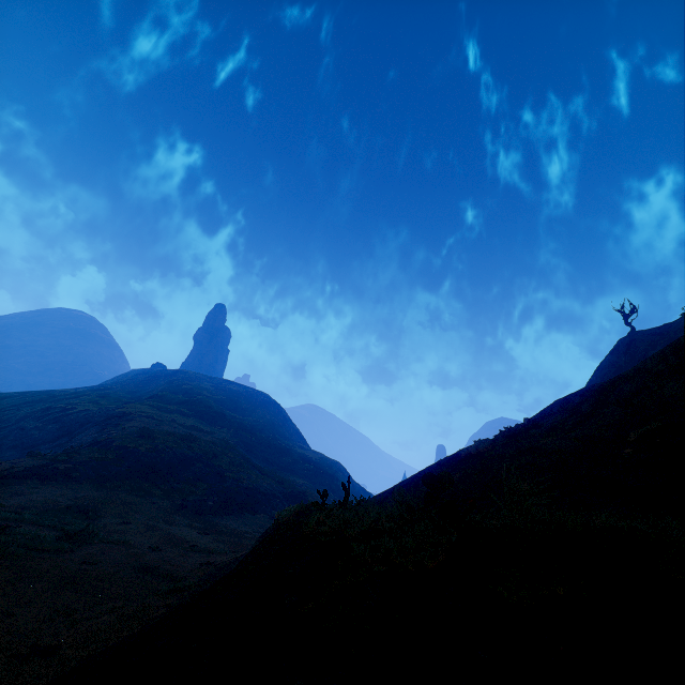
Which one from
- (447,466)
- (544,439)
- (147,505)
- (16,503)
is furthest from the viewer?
(147,505)

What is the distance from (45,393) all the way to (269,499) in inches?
2158

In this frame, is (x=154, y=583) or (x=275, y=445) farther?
(x=275, y=445)

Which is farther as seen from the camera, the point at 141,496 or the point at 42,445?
the point at 42,445

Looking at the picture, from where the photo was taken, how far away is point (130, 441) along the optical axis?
101 ft

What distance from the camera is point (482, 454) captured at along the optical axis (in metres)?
8.58

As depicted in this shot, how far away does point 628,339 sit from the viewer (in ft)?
100

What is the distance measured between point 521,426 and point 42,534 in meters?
15.8

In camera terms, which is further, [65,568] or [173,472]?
[173,472]

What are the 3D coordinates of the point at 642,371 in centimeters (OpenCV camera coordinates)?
(749, 73, 854)

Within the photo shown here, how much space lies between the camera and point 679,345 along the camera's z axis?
821 cm

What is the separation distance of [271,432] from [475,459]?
60.3m

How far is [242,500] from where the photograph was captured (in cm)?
3042

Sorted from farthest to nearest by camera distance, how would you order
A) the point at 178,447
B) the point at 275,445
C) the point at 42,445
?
1. the point at 275,445
2. the point at 42,445
3. the point at 178,447

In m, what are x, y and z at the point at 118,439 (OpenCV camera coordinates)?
(-20.29, 8.76, 30.98)

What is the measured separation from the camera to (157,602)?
6789 mm

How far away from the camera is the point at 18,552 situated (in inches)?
375

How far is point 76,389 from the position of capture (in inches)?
2731

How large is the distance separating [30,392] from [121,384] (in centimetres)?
1426

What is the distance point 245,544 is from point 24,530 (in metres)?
9.52

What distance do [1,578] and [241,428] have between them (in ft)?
176

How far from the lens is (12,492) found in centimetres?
1930

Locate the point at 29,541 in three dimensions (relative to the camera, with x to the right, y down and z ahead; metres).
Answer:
(-9.78, 6.20, 10.70)
